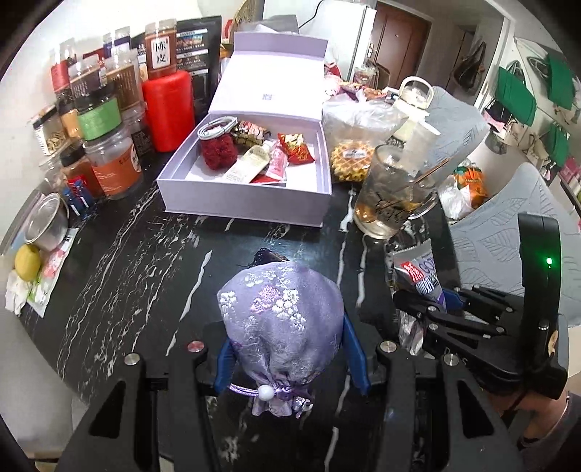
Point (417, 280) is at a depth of 15.7 cm.
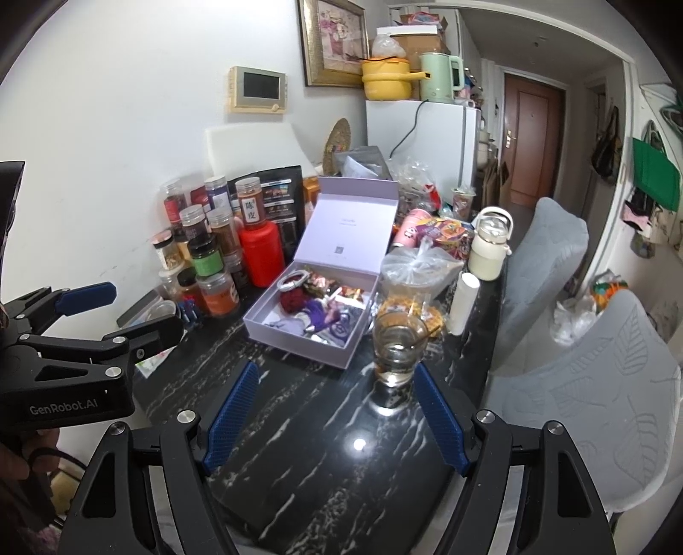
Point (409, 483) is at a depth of 29.5 cm.
